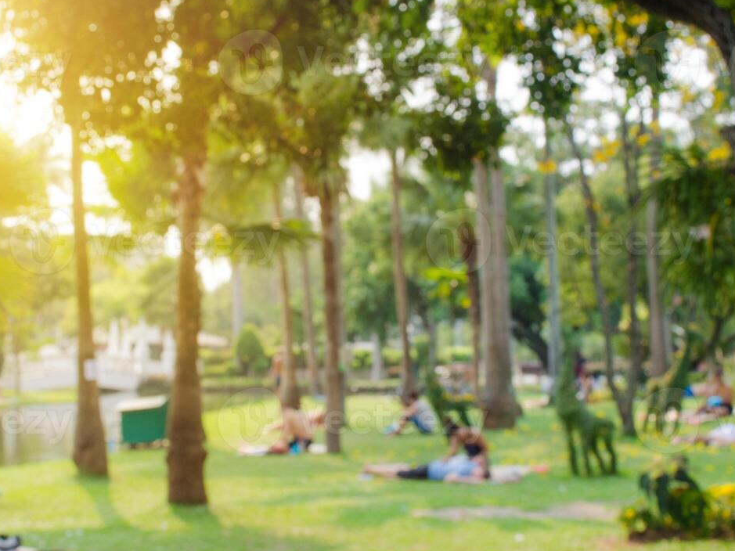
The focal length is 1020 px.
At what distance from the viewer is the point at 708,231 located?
22.1ft

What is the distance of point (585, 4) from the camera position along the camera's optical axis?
1189 cm

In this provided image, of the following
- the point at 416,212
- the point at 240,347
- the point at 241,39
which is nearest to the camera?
the point at 241,39

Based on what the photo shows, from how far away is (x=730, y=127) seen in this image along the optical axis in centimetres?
703

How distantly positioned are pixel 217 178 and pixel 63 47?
1351cm

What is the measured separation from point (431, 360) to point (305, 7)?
39.2m

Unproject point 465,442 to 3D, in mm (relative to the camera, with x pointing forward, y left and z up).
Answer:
(16346, -1546, -2653)

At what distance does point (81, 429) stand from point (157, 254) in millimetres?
27992

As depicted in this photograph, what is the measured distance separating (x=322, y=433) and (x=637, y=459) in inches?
389

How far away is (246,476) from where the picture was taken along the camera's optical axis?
17.7 metres

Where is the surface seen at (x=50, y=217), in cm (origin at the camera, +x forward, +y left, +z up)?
(1897, 599, 109)

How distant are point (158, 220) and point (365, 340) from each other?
5351cm

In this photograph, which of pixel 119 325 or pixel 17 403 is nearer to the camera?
pixel 17 403

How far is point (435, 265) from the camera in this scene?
35.1 metres

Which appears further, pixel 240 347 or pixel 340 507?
pixel 240 347

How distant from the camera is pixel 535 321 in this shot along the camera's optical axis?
166 ft

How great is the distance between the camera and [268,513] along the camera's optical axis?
13.1 m

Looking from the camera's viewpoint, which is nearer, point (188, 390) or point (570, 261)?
point (188, 390)

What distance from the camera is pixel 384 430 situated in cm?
2565

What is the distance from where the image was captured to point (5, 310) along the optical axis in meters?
12.5

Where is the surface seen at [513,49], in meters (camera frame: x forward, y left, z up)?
(10.27, -1.46, 2.26)

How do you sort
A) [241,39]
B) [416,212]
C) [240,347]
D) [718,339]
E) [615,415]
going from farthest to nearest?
[240,347] > [416,212] > [615,415] > [241,39] > [718,339]

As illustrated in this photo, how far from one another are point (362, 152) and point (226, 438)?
26.7ft
